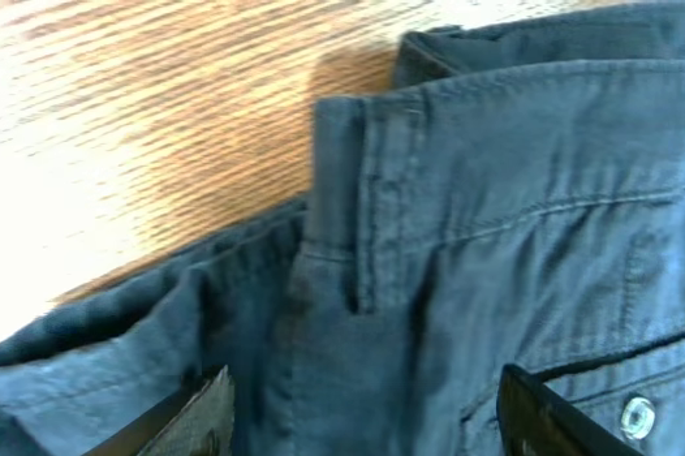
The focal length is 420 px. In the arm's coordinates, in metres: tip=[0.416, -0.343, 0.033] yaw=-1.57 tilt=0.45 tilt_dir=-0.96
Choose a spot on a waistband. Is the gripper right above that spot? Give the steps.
Waistband: pixel (539, 97)
Going straight down, the gripper lands at: (358, 374)
Offset right in the image: about 0.047 m
Offset up in the image: about 0.066 m
Image right, in the arm's axes = (cos(yaw), sin(yaw)) = (cos(-1.57), sin(-1.57)) = (0.001, -1.000)
Image up, in the arm's axes = (-sin(yaw), cos(yaw)) = (1.000, 0.001)
Move = offset right * image right + offset up * image up = 0.047 * (0.001, -1.000) + 0.066 * (1.000, 0.001) = (0.066, -0.047) m
New position = tip + move = (0.416, -0.343) + (0.066, -0.047) = (0.482, -0.390) m
Length of the move = sqrt(0.066^2 + (-0.047)^2) = 0.081 m
Lined up (within 0.02 m)? 0.081 >= 0.02, so no
